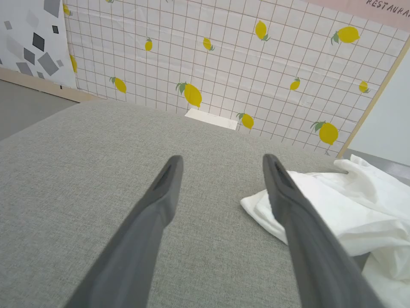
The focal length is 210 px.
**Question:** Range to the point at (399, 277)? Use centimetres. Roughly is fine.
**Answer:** 15

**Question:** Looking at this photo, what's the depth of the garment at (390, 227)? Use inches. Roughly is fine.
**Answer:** 6

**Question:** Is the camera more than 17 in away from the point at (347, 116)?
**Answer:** Yes

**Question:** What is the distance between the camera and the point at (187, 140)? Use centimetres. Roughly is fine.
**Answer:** 33

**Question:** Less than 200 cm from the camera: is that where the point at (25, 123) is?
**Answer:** Yes

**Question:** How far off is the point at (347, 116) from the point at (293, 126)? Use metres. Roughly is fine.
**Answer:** 0.20

